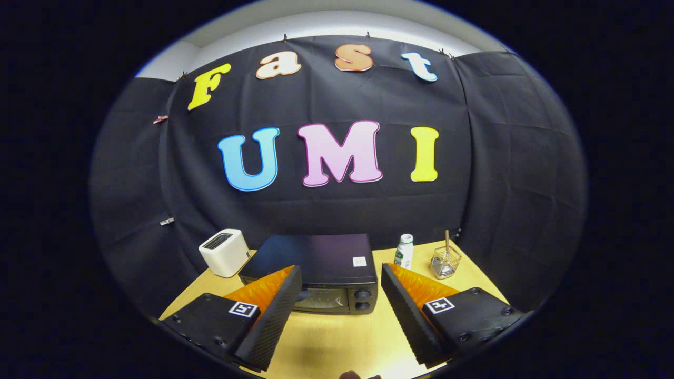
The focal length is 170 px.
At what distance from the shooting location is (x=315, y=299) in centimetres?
34.6

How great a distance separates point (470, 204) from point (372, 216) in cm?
68.4

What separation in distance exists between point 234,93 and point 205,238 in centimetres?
99.3

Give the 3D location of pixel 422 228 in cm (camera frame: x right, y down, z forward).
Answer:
(47.9, 21.8, 92.3)

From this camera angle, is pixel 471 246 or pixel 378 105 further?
pixel 471 246

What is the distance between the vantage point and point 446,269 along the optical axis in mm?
445

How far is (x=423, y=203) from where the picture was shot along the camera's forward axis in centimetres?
88.5

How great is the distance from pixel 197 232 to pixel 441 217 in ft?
4.917

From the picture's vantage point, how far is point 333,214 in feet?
2.828

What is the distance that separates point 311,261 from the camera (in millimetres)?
401

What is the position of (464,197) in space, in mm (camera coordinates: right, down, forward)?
(794, 9, 907)

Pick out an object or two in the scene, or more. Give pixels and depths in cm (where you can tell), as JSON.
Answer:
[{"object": "wire basket", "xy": [445, 261]}, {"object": "white bottle", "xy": [404, 251], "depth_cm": 52.2}, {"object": "glass door", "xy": [321, 299]}, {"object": "small white slot toaster", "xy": [225, 252], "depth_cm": 51.4}, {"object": "pale wooden table", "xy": [331, 337]}, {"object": "toaster oven", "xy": [321, 273]}]

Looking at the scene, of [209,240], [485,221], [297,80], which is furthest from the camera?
[485,221]

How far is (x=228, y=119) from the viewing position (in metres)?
0.693

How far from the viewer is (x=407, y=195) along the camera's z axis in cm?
86.8

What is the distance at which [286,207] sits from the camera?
0.838 m

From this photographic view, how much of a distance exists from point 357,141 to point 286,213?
1.765 feet

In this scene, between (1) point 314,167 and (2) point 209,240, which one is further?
(1) point 314,167
